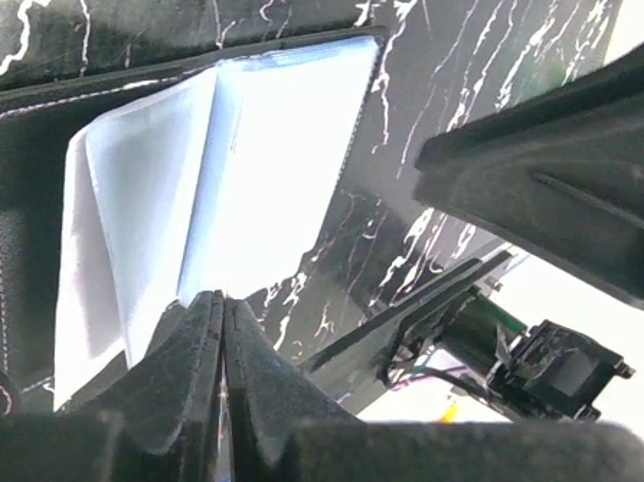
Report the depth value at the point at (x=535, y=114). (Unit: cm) About 21.5 centimeters.
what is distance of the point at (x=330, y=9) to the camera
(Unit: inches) About 8.3 inches.
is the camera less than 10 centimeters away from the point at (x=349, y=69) No.
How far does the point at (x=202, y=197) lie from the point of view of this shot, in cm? About 20.3 centimeters.
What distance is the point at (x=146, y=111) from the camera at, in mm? About 164 millimeters.
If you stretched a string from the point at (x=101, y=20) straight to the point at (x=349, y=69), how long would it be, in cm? About 10.3 centimeters.
